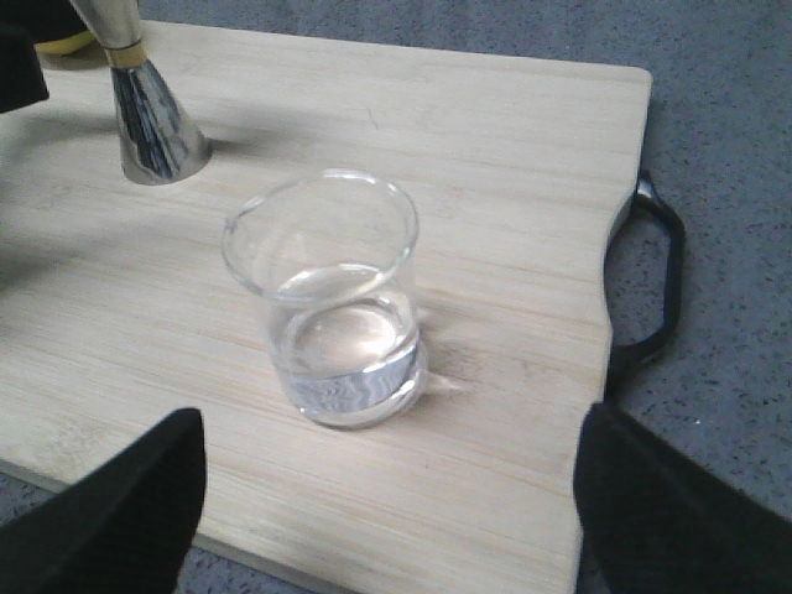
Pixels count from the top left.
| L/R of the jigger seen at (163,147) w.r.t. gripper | Left. |
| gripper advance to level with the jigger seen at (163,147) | 17.2 centimeters. |
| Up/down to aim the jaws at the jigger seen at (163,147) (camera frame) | Up. |
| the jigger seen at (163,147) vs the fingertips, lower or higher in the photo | Higher. |
